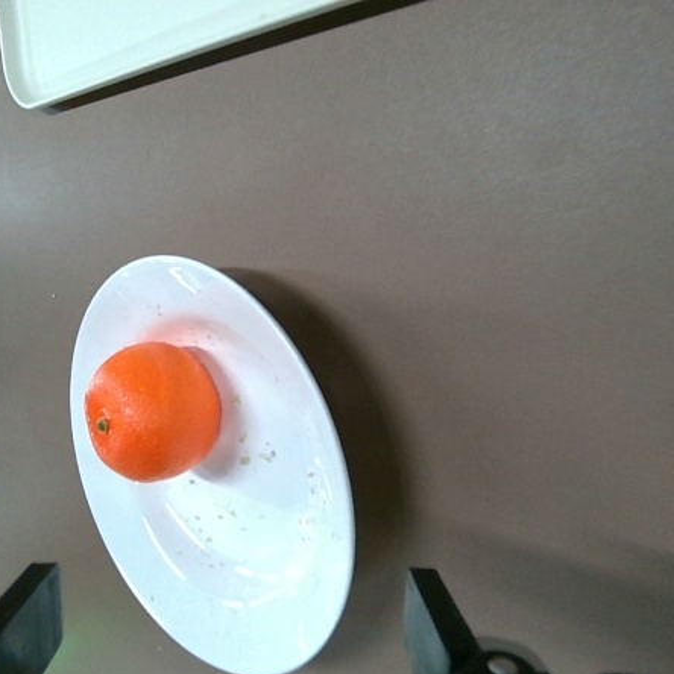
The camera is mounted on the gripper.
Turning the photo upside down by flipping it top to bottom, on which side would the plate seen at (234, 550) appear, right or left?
left
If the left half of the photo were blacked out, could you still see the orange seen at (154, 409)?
no
